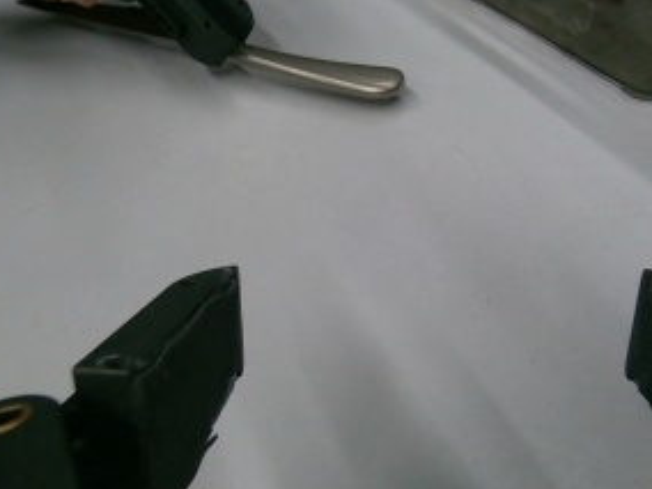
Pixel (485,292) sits 0.152 m from the camera.
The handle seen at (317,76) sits 0.220 m from the camera.
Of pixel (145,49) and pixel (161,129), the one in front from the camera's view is pixel (161,129).
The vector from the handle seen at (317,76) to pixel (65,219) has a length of 0.118 m.
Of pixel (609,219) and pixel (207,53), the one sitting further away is pixel (207,53).
